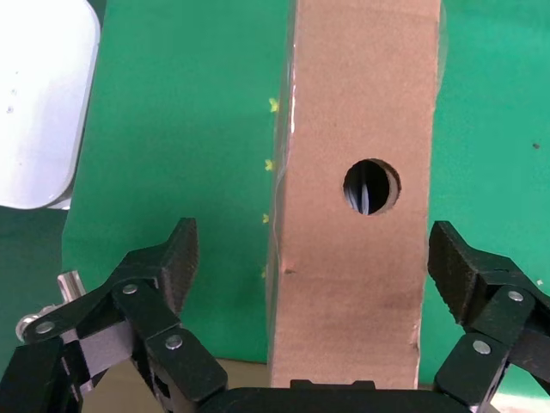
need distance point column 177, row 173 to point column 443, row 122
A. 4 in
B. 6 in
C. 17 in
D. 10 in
D
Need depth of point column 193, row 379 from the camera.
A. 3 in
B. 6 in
A
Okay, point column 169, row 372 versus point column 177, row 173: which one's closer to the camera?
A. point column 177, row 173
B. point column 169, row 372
B
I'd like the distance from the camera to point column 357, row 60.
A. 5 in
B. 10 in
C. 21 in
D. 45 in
A
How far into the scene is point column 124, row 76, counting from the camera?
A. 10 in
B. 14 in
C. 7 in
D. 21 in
B
